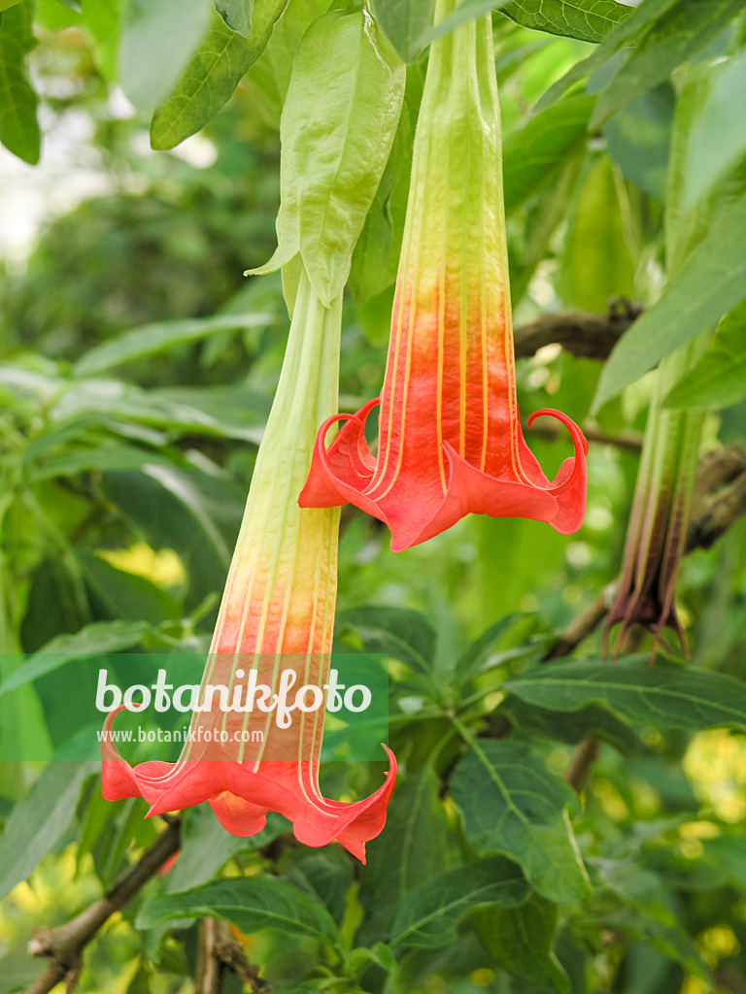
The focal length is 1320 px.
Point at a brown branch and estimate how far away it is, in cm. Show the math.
Position in the image: (578, 331)
Endpoints: (515, 343), (638, 315)
Size in pixels = √((638 - 515)² + (343 - 315)²) = 126 px
True size ≈ 5.5 cm
Distance = focal length × true size / size in pixels = 1320 × 5.5 / 126 = 57.6 cm
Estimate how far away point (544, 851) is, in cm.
45.4
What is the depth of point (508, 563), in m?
0.768
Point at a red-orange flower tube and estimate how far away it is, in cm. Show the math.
Position in the image: (270, 632)
Endpoints: (246, 835), (305, 275)
Size in pixels = √((305 - 246)² + (835 - 275)²) = 563 px
True size ≈ 14.8 cm
Distance = focal length × true size / size in pixels = 1320 × 14.8 / 563 = 34.7 cm
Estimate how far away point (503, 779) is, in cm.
48.8
